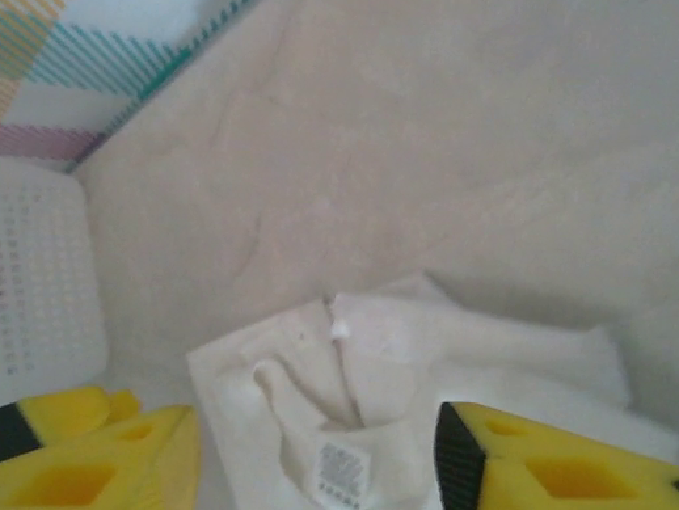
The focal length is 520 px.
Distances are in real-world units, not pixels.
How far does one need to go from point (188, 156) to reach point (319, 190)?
5.33 inches

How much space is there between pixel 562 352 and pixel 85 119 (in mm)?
435

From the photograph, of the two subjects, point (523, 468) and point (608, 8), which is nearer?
point (523, 468)

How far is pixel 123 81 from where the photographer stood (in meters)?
0.393

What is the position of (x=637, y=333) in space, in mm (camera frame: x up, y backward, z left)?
(-25, -167, -93)

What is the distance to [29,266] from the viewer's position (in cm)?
42.2

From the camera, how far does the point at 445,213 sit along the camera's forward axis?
0.211 meters

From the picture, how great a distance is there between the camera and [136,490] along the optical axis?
6.5 centimetres

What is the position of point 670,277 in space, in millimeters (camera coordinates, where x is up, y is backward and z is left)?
(-7, -159, -99)

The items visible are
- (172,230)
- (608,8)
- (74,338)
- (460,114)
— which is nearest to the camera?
(608,8)

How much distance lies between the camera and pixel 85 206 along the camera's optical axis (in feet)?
1.608

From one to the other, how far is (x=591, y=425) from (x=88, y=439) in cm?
15.9

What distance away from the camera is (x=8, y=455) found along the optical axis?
22.0cm

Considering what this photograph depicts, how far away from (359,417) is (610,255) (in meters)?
0.142

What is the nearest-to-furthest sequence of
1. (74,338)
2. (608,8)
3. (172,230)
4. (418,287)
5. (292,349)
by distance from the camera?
(608,8), (418,287), (292,349), (172,230), (74,338)

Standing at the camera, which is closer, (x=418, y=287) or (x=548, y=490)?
(x=548, y=490)

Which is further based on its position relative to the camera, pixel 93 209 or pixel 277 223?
pixel 93 209

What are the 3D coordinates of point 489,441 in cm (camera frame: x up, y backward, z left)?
(-2.7, -7.6, -2.2)

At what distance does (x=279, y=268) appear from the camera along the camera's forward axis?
289mm

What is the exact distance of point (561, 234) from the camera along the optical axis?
18.0cm

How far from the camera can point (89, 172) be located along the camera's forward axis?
1.602 feet

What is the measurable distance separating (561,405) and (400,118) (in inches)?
5.03

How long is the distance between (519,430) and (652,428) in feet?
0.360
